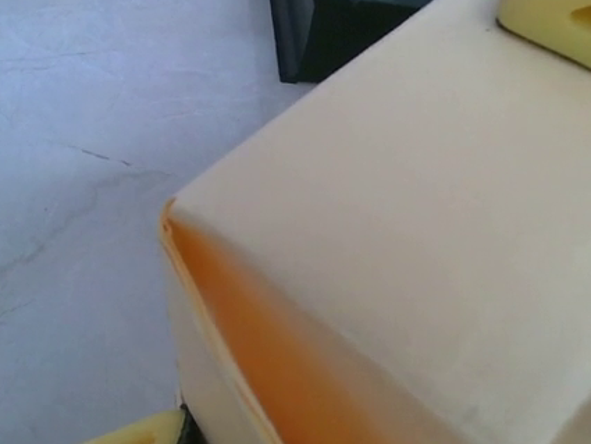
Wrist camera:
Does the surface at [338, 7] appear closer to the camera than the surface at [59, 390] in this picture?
no
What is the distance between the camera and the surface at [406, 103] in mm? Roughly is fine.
~63 millimeters
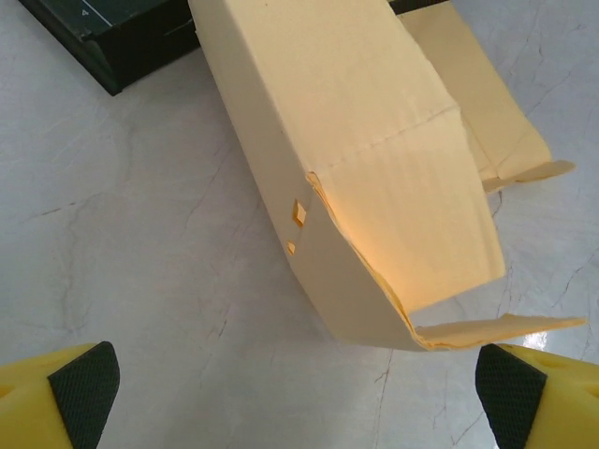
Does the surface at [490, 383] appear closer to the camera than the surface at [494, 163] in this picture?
yes
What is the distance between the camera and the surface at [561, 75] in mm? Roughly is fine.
~263 millimeters
